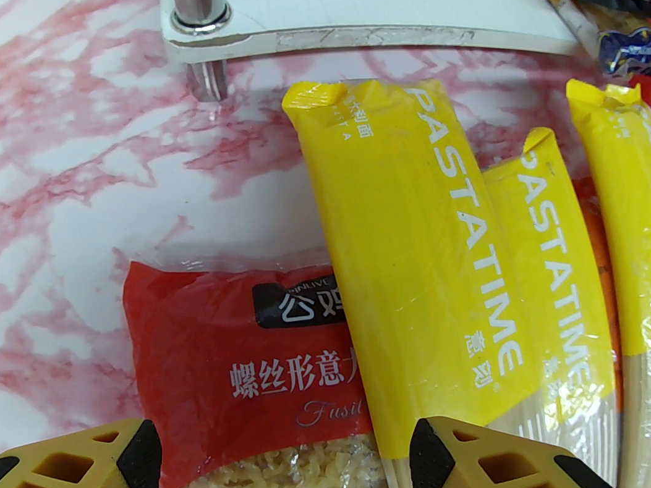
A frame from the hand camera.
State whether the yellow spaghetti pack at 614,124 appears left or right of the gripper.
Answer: Right
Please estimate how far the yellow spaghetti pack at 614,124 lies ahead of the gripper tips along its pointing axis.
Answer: 10.9 centimeters
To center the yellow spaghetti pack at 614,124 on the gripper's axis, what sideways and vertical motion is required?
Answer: Right 19.6 centimeters / up 6.2 centimeters
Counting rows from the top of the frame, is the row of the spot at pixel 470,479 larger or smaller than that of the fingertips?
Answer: Larger
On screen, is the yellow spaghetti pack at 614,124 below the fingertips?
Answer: No
